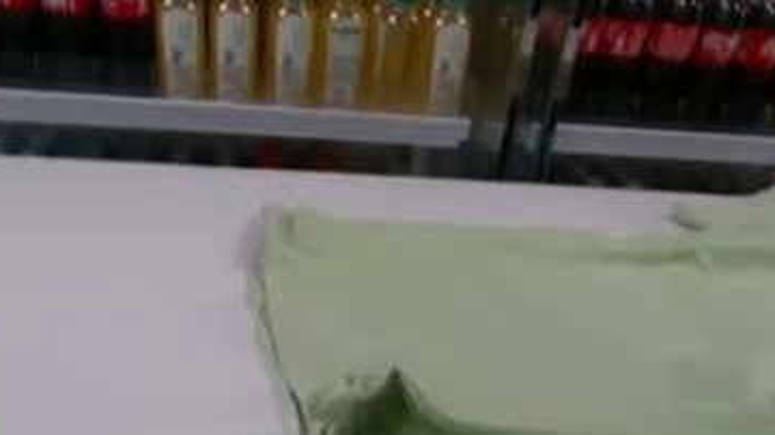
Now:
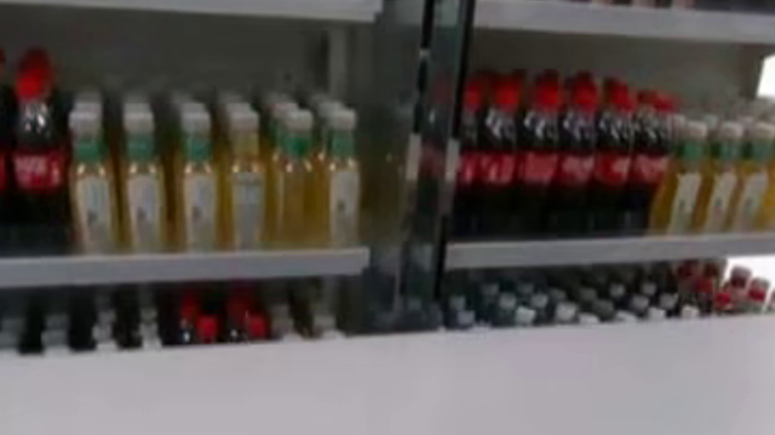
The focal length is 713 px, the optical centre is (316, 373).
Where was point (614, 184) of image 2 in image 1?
[760, 68]
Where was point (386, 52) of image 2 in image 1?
out of view
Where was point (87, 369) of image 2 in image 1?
[159, 176]
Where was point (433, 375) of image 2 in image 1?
[541, 222]
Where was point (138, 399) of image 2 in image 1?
[212, 207]
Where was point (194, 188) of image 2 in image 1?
[288, 32]
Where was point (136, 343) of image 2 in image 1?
hidden
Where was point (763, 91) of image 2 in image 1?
out of view
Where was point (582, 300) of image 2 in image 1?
hidden
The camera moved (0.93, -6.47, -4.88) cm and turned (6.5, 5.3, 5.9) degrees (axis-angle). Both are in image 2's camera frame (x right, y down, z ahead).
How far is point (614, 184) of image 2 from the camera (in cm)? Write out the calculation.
In image 1: (760, 68)
Lens distortion: small
With the camera's turn undone = (760, 68) rotated by (-6.5, -5.3, -5.9) degrees = (631, 135)
Disparity in y = 135 - 184 = -49 px
Pixels from centre = 135 - 373 = -238 px
Depth = (focal length × move down - pixels from centre × move ahead) / disparity = (713 × (-6.47) - (-238) × (-4.88)) / (-49) = (-4613.11 - 1161.44) / (-49) = -5774.55 / (-49) = 117.8 cm
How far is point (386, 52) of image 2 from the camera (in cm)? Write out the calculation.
In image 1: out of view, so can't triangulate
Estimated depth ≈ 97.4 cm
